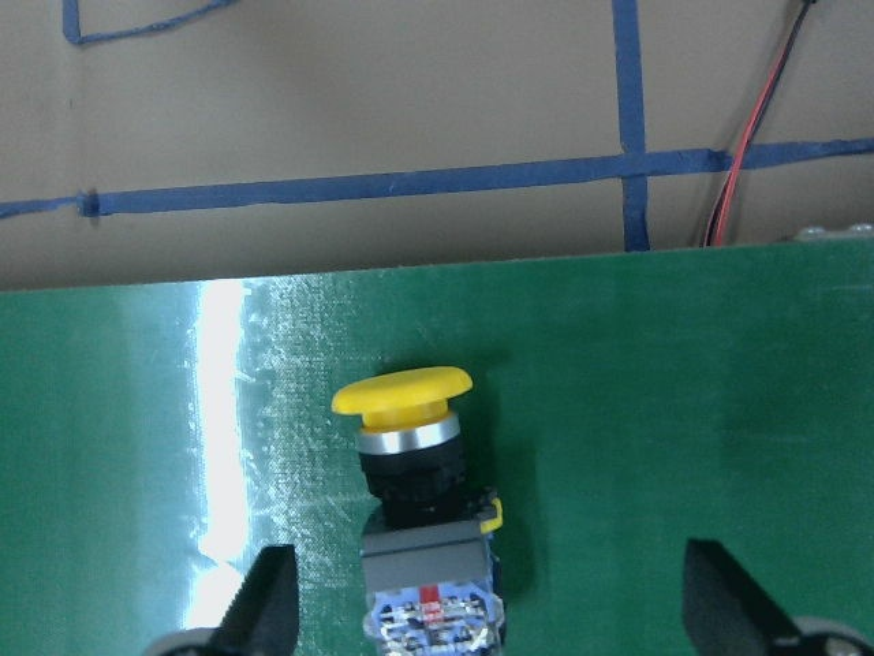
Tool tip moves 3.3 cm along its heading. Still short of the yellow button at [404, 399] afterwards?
no
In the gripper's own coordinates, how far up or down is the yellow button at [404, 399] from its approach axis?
3.7 cm up
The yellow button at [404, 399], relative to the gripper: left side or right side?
left
